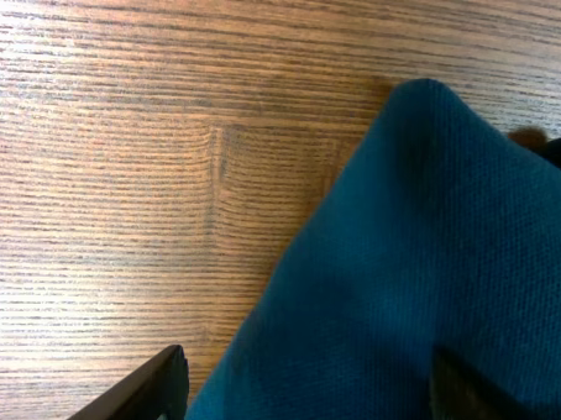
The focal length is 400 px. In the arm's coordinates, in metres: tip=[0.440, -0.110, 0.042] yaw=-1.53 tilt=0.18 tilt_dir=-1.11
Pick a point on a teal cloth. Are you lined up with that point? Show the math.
Teal cloth: pixel (473, 248)
Where the gripper would land: (304, 355)
Offset right in the image ≈ 0.039 m
Offset up in the image ≈ 0.027 m
Image right, in the arm's axes = (cos(yaw), sin(yaw)) = (cos(-1.53), sin(-1.53)) = (0.041, -0.999)
Image up, in the arm's axes = (-sin(yaw), cos(yaw)) = (0.999, 0.041)
Move = offset right * image right + offset up * image up = 0.039 * (0.041, -0.999) + 0.027 * (0.999, 0.041) = (0.029, -0.038) m
Target = tip + move = (0.440, -0.110) + (0.029, -0.038) = (0.469, -0.148) m
Distance to move = sqrt(0.029^2 + (-0.038)^2) = 0.048 m
Lined up (within 0.02 m)? 0.048 >= 0.02, so no
